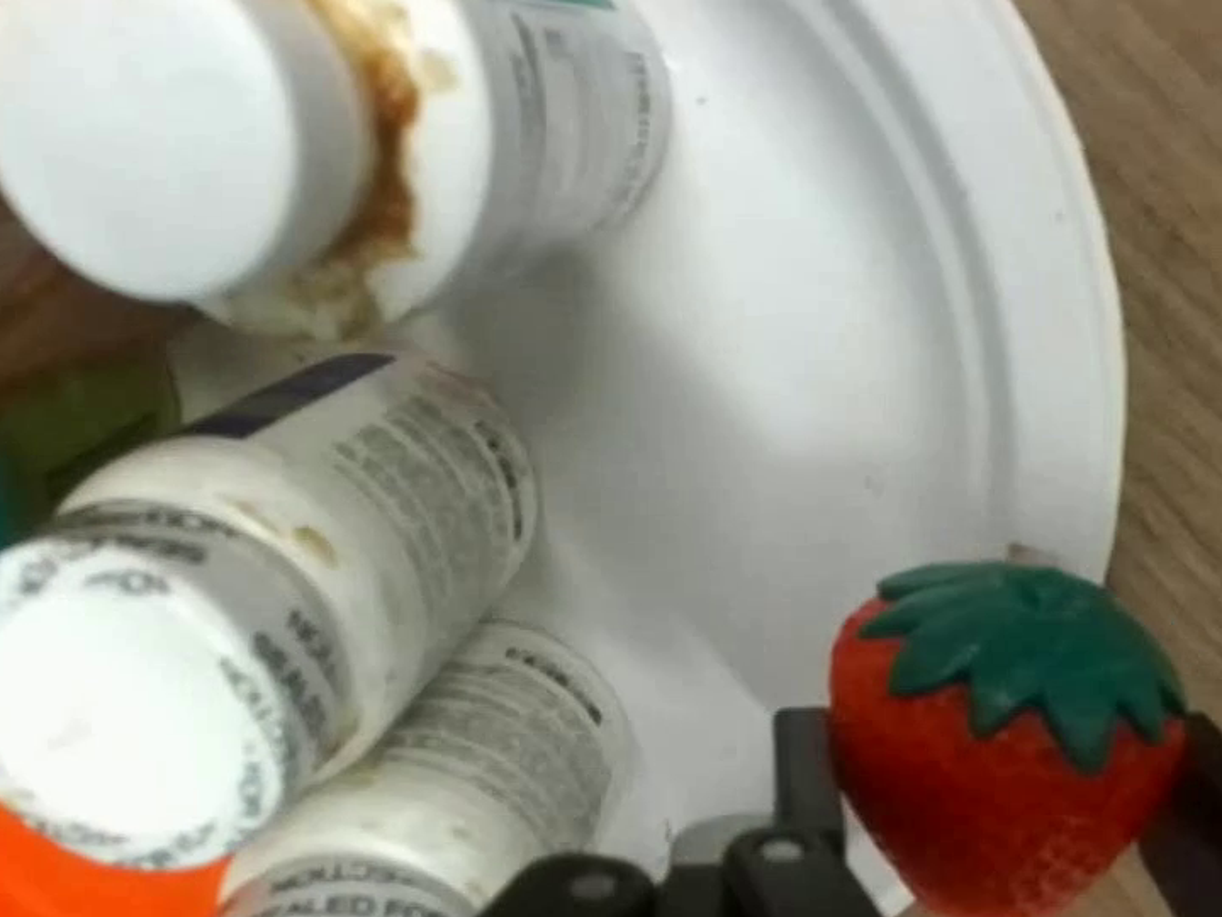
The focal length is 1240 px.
The red toy strawberry @ (1008, 702) lies at a distance from the white plate @ (805, 376) of about 68 mm.
The width of the red toy strawberry @ (1008, 702) is 44 mm.
Comparing the white plate @ (805, 376) and the red toy strawberry @ (1008, 702), the more distant object is the white plate.
